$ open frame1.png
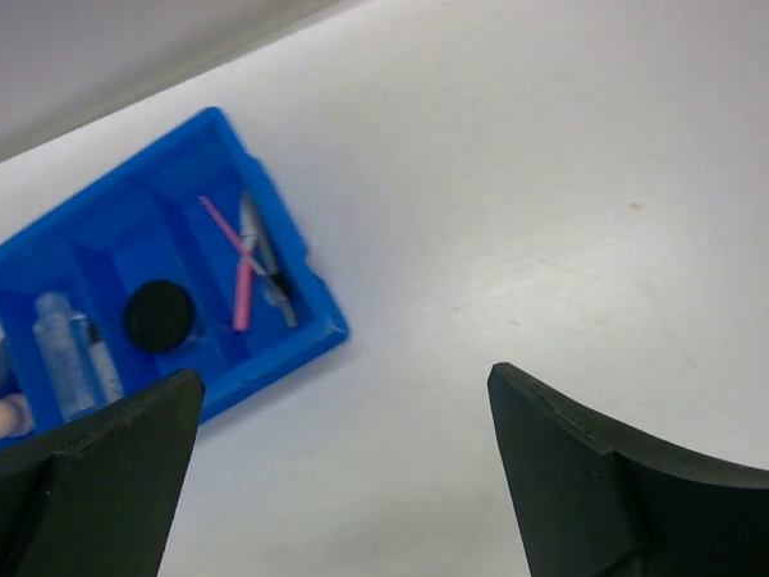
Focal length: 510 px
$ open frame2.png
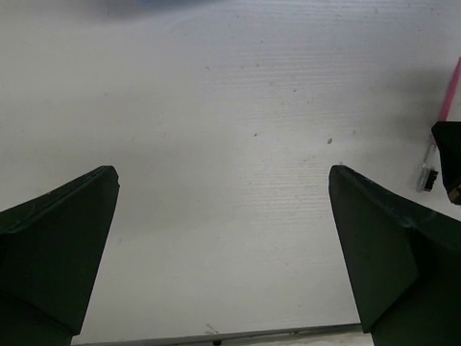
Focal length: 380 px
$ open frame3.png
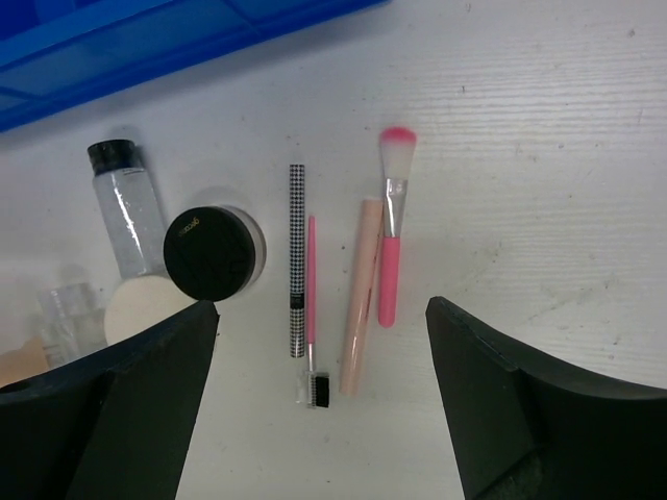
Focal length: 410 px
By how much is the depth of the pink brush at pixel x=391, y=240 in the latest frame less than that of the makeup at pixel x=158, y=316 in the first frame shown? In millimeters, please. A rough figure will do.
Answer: 163 millimeters
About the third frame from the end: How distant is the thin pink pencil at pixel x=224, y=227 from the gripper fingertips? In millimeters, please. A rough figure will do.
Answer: approx. 330 millimeters
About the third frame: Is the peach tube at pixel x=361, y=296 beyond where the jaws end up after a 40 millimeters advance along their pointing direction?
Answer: yes
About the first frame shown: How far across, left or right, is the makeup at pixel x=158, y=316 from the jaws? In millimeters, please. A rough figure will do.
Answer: left: 163 millimeters
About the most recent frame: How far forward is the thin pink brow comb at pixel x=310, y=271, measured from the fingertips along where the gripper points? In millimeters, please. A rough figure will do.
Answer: approx. 85 millimeters
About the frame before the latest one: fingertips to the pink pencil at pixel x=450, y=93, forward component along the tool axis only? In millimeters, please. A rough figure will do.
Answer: approx. 167 millimeters
